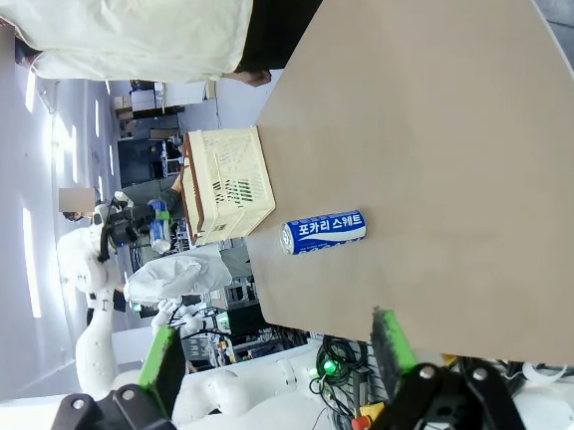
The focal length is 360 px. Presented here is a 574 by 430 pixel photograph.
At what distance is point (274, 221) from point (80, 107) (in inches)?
212.49

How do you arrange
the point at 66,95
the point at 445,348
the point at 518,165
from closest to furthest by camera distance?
the point at 518,165
the point at 445,348
the point at 66,95

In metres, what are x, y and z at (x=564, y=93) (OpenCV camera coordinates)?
(0.243, -0.109, 0.231)

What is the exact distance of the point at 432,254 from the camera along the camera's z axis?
0.432 metres

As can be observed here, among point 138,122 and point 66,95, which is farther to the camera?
point 138,122

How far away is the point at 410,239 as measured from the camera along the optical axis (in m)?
0.472

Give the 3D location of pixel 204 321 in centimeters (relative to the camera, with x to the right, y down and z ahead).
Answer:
(-76.9, 98.9, 316.6)

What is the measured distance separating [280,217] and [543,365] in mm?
711

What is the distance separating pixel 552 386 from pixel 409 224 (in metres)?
0.324

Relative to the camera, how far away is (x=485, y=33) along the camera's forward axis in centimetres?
29.5

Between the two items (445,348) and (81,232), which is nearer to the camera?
(445,348)

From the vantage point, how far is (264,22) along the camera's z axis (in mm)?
797

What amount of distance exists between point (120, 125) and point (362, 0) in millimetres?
5751

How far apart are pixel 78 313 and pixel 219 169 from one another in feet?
14.192

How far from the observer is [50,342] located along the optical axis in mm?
2795

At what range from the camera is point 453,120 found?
0.366 metres

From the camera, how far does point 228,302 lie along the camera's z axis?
3246mm

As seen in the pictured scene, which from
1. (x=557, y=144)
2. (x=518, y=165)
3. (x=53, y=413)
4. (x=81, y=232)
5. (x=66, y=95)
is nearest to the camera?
(x=557, y=144)

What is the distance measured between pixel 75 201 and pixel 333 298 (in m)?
1.981

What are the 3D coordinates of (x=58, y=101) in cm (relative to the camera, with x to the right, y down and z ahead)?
(-325.9, -166.7, 418.9)

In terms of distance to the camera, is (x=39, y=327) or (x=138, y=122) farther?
(x=138, y=122)

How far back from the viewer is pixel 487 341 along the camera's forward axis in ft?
1.154

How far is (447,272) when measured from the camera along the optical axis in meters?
0.410
